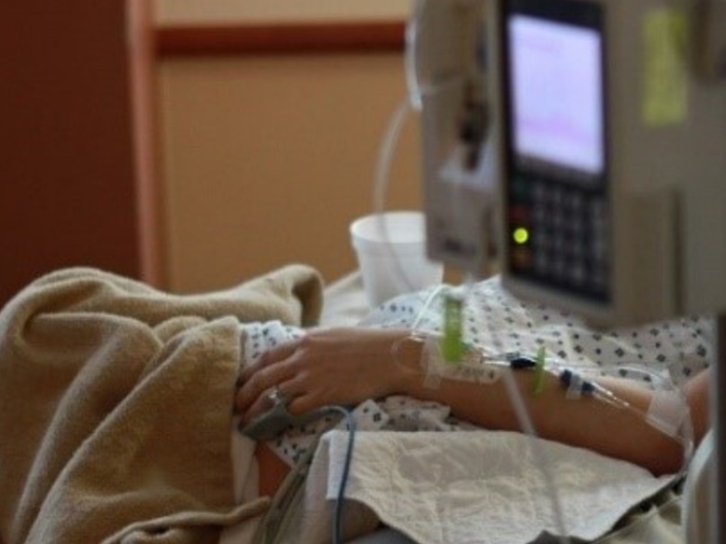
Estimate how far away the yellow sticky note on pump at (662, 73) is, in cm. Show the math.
Opposite edges: (665, 6), (664, 126)
Real span ≈ 6.9 cm
Span in the image = √((665 - 664)² + (126 - 6)²) = 120 px
Focal length ≈ 2150 px
Depth = focal length · real span / span in the image = 2150 · 6.9 / 120 = 123.6 cm
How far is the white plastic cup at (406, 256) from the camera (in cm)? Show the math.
Opposite edges: (381, 213), (409, 292)
Real span ≈ 11.2 cm
Span in the image = √((409 - 381)² + (292 - 213)²) = 84 px
Depth = focal length · real span / span in the image = 2150 · 11.2 / 84 = 286.7 cm
